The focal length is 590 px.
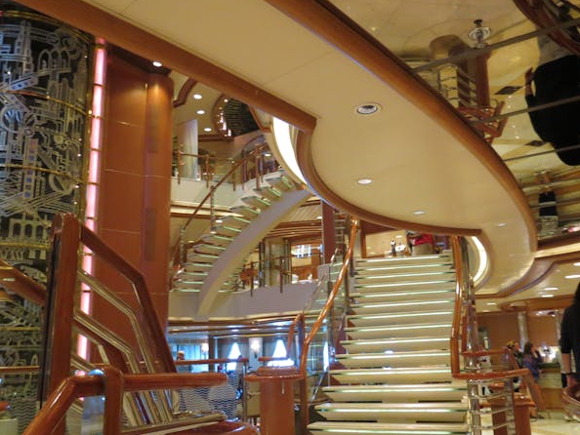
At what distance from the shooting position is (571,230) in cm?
956

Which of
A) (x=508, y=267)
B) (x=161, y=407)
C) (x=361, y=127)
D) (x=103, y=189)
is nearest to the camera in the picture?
(x=161, y=407)

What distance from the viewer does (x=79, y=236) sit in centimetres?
190

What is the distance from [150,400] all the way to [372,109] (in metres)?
2.26

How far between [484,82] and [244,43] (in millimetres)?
5471

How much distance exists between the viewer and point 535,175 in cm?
1188

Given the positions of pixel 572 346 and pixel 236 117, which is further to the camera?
pixel 236 117

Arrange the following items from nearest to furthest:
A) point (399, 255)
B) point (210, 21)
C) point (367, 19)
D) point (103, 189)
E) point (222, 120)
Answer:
point (210, 21) < point (367, 19) < point (103, 189) < point (399, 255) < point (222, 120)

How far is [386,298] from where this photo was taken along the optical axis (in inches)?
343

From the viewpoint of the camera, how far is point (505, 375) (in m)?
4.88

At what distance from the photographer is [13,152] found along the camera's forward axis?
663cm

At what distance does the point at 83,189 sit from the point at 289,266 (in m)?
10.6

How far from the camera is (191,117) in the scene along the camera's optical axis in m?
19.5

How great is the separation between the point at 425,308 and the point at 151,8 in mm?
6589

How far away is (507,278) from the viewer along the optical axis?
1155 cm

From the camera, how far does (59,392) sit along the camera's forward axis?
1.21 meters

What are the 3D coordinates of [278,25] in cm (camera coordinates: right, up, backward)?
(-5, 88, -271)

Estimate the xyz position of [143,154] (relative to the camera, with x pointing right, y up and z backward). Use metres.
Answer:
(-2.17, 0.93, -8.75)

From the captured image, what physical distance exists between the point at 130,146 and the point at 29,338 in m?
3.34

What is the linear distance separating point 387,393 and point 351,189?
233 centimetres

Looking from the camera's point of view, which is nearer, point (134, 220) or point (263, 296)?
point (134, 220)

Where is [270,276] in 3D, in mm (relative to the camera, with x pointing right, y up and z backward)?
(-479, -1497, -14812)

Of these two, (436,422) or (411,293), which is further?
(411,293)
